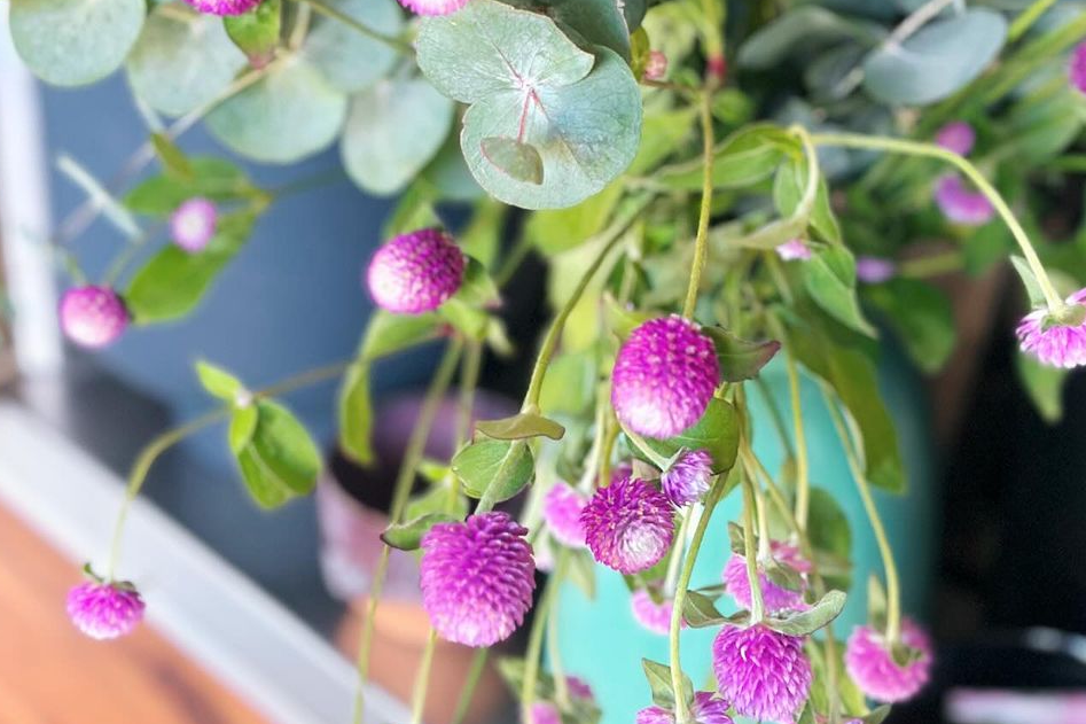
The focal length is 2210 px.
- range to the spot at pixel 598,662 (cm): 67.6
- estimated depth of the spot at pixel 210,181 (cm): 64.0
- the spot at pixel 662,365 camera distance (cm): 43.8
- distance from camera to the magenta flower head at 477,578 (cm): 45.4
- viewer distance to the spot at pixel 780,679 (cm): 45.1
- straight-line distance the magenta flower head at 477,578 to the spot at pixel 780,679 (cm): 6.5
